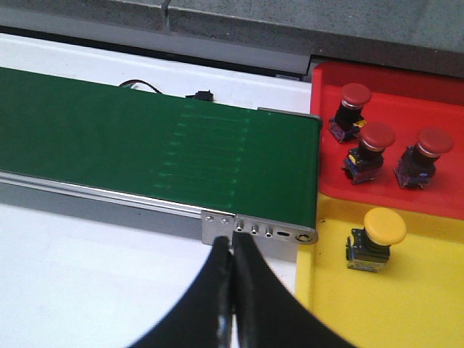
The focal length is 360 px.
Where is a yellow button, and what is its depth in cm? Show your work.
Location: (386, 228)
Edge pixels: (365, 226), (405, 226)
Apparent size = 405 - 365 = 40 px
Real size ≈ 3.6 cm
Distance = focal length · real size / apparent size = 360 · 3.6 / 40 = 32.4 cm
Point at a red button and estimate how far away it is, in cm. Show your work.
Location: (357, 94)
Edge pixels: (341, 94), (371, 94)
Apparent size = 371 - 341 = 30 px
Real size ≈ 3.6 cm
Distance = focal length · real size / apparent size = 360 · 3.6 / 30 = 43.2 cm
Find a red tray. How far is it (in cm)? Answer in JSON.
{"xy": [411, 101], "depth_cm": 55.7}
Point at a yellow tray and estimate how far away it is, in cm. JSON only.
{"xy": [408, 304], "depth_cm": 36.4}
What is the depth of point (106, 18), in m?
0.55
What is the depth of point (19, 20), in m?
0.60
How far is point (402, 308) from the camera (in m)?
0.36
